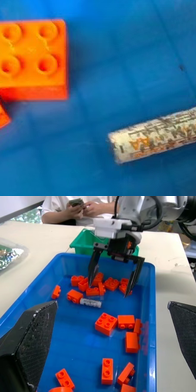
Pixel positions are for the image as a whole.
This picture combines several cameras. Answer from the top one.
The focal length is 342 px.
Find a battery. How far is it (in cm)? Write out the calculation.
Pixel: (163, 132)
Edge pixels: (161, 116), (171, 149)
Apparent span = √((171 - 161)² + (149 - 116)²) = 34 px
Actual span ≈ 1.4 cm
Distance from the camera = focal length · actual span / apparent span = 342 · 1.4 / 34 = 14.1 cm
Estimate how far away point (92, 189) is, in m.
0.147
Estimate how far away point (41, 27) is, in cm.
14.7
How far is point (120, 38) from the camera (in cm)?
16.5
